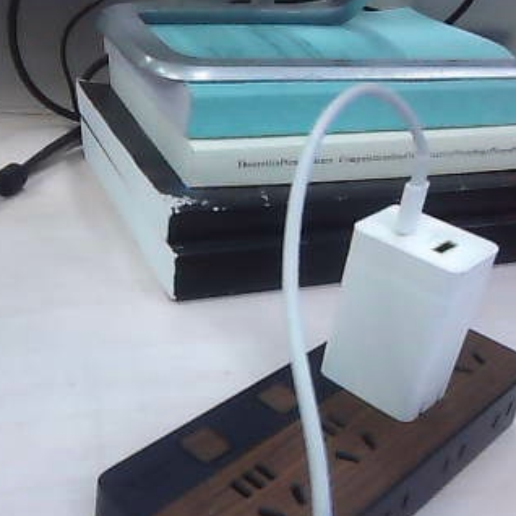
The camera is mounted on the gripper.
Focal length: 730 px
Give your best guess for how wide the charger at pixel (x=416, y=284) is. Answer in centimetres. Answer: 4.6 centimetres
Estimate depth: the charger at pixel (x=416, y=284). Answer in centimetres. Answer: 25.1 centimetres
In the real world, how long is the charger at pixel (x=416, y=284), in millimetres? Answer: 71 millimetres
